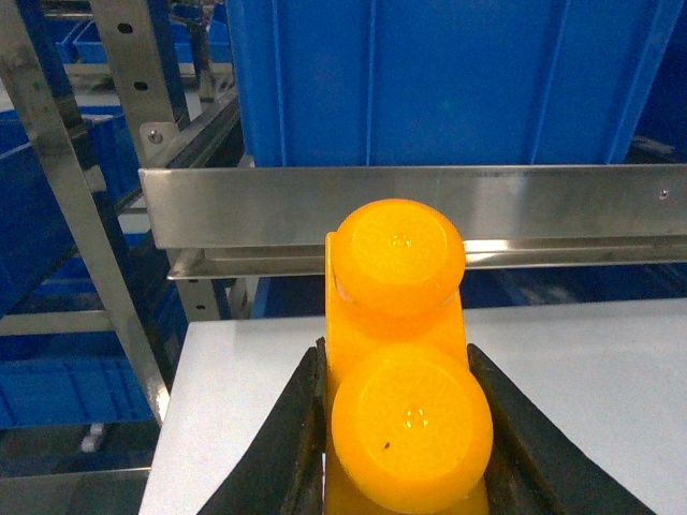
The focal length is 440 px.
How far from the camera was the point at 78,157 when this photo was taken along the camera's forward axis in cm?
42.9

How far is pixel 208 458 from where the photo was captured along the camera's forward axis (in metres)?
0.34

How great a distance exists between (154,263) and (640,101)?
59.1 cm

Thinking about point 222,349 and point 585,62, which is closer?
point 585,62

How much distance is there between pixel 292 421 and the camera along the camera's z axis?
7.3cm

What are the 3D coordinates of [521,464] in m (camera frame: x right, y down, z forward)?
(0.027, 0.032, 0.069)

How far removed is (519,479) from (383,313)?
0.116 ft

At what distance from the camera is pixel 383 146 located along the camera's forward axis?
342 mm

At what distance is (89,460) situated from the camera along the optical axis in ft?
2.69

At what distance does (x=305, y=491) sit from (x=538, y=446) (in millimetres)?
39

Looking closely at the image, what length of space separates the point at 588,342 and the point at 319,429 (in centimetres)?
43.9

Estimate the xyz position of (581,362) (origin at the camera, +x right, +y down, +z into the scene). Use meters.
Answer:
(0.223, 0.092, 0.421)

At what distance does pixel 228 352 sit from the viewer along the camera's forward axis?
42.0 centimetres

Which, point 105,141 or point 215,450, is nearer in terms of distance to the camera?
point 215,450

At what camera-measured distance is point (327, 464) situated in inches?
3.31

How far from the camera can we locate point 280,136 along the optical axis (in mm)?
330

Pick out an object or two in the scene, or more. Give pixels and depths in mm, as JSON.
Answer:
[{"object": "big blue bin", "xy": [452, 82], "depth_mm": 318}, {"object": "steel rail", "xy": [462, 199], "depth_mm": 355}]

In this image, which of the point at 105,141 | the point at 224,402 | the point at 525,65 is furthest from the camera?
the point at 105,141
